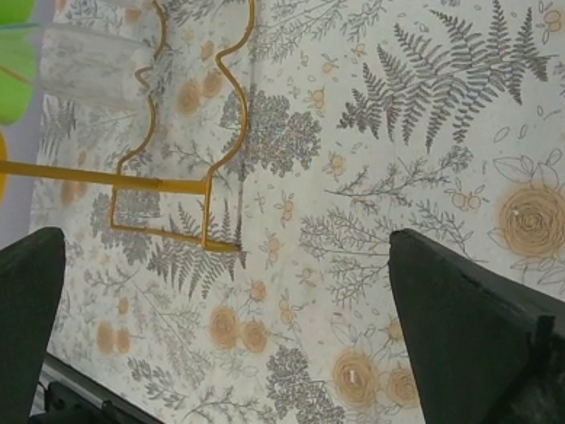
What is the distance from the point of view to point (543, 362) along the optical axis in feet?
0.26

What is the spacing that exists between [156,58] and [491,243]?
432 mm

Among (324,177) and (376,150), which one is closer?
(376,150)

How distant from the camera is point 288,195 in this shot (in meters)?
0.49

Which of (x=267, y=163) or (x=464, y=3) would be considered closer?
(x=464, y=3)

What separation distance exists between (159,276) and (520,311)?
0.55 meters

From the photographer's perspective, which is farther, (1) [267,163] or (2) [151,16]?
(2) [151,16]

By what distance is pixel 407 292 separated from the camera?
13.8 cm

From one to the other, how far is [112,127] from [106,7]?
6.87 inches

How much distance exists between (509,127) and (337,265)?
162 millimetres

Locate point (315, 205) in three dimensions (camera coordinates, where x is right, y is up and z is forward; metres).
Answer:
(0.026, 0.006, 0.471)

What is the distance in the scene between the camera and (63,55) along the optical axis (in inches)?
15.45

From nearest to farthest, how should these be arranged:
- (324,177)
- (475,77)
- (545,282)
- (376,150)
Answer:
(545,282) < (475,77) < (376,150) < (324,177)

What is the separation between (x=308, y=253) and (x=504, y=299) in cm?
37.8

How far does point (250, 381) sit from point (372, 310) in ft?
0.48

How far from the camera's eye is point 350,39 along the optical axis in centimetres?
45.6

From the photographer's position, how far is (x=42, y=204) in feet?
2.71

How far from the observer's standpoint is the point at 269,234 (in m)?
0.51

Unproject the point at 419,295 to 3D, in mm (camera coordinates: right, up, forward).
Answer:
(30, -18, 130)

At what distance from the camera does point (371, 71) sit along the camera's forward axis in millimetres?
441

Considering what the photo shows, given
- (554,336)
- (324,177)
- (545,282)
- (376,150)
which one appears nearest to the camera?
(554,336)

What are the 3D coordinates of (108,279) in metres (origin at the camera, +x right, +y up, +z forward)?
(-0.213, -0.082, 0.684)

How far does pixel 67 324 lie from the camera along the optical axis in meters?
0.75
